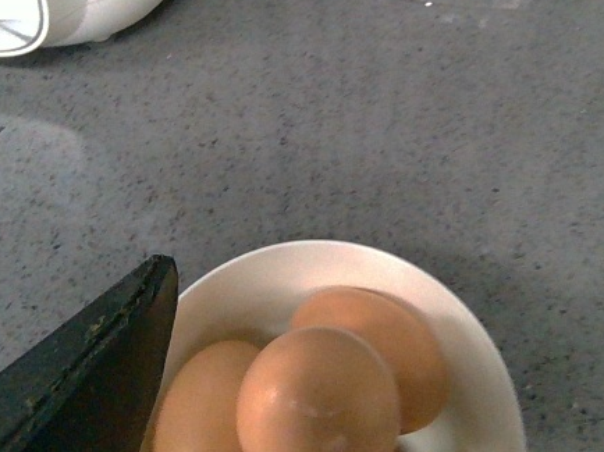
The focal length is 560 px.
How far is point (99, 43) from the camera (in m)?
0.329
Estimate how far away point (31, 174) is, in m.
0.265
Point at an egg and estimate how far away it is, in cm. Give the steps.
Location: (318, 410)
Opposite edges: (238, 400), (397, 400)
Size in the image = 397 - 238 = 159 px
Actual size: about 3.9 cm
Distance from the camera = focal length * actual size / size in the image = 560 * 3.9 / 159 = 13.7 cm
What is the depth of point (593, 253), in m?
0.252
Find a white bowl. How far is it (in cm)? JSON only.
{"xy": [247, 299], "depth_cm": 19.0}
